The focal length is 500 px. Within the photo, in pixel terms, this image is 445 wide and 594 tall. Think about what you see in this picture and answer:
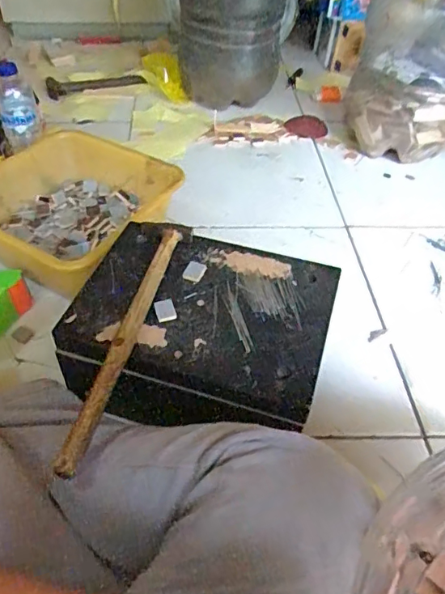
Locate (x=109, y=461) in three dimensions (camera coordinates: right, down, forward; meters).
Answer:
(-0.097, 0.141, 0.419)

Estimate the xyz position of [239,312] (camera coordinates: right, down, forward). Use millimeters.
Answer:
(18, 18, 550)

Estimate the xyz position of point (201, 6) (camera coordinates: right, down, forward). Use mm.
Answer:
(-45, -595, 1019)

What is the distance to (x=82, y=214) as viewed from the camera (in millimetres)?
792

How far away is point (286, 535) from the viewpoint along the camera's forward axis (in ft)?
1.018

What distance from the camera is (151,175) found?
0.775 m

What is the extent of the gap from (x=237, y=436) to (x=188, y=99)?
998mm

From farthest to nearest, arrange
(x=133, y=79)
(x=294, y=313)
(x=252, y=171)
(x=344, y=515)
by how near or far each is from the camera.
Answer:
1. (x=133, y=79)
2. (x=252, y=171)
3. (x=294, y=313)
4. (x=344, y=515)

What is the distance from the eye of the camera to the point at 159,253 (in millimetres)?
591

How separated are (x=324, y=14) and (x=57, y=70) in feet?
2.448

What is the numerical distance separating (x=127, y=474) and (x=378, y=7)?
0.956 metres

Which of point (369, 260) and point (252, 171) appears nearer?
point (369, 260)

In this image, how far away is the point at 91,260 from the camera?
614 millimetres

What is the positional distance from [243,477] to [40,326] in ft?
1.472

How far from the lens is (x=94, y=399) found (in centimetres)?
44.9

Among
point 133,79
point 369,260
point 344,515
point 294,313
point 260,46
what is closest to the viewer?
point 344,515

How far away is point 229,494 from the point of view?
1.110 ft

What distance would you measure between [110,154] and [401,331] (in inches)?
20.41

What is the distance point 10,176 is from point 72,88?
55.6 centimetres

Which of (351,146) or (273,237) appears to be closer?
(273,237)

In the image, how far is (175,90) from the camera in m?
1.180

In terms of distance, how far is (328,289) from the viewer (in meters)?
0.586

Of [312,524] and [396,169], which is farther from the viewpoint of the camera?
[396,169]
